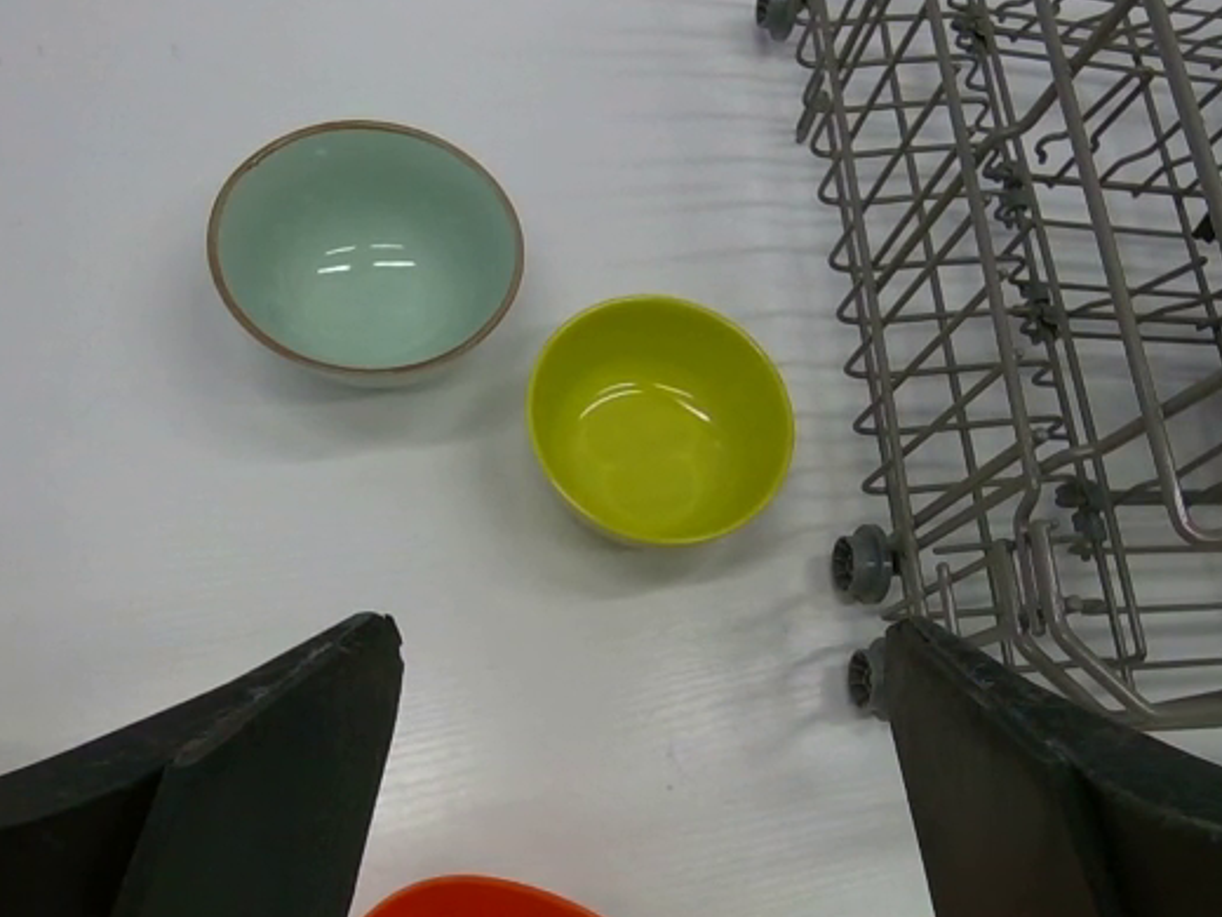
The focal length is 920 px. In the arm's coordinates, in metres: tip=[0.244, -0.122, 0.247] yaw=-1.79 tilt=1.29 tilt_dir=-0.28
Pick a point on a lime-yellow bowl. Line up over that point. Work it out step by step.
Lime-yellow bowl: pixel (661, 419)
Where the gripper would land: (535, 797)
Offset right in the picture: about 0.047 m
Offset up in the picture: about 0.169 m
Picture right, in the arm's axes = (cos(yaw), sin(yaw)) = (cos(-1.79), sin(-1.79)) = (-0.217, -0.976)
Picture up, in the arm's axes = (-sin(yaw), cos(yaw)) = (0.976, -0.217)
Move = offset right * picture right + offset up * picture up = 0.047 * (-0.217, -0.976) + 0.169 * (0.976, -0.217) = (0.155, -0.083) m
Target = tip + move = (0.244, -0.122) + (0.155, -0.083) = (0.399, -0.205) m
Length of the move = sqrt(0.155^2 + (-0.083)^2) = 0.176 m
Lined up before moving (within 0.02 m)? 0.176 >= 0.02, so no
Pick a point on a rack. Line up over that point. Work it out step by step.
Rack: pixel (1122, 513)
Where the gripper would land: (535, 797)
Offset right in the picture: about 0.285 m
Offset up in the picture: about 0.142 m
Picture right, in the arm's axes = (cos(yaw), sin(yaw)) = (cos(-1.79), sin(-1.79)) = (-0.217, -0.976)
Picture up, in the arm's axes = (-sin(yaw), cos(yaw)) = (0.976, -0.217)
Move = offset right * picture right + offset up * picture up = 0.285 * (-0.217, -0.976) + 0.142 * (0.976, -0.217) = (0.077, -0.309) m
Target = tip + move = (0.244, -0.122) + (0.077, -0.309) = (0.321, -0.431) m
Length of the move = sqrt(0.077^2 + (-0.309)^2) = 0.318 m
Lined up before moving (within 0.02 m)? 0.318 >= 0.02, so no
